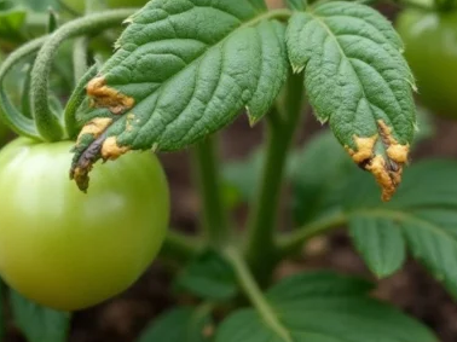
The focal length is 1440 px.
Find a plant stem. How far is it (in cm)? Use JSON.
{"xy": [272, 180], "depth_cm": 51.0}
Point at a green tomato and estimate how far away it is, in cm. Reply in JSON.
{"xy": [70, 222], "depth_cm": 41.5}
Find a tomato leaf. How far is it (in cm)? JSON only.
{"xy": [184, 65], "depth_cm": 40.5}
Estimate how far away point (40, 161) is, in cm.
41.8
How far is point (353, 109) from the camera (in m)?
0.400
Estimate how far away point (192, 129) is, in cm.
39.5
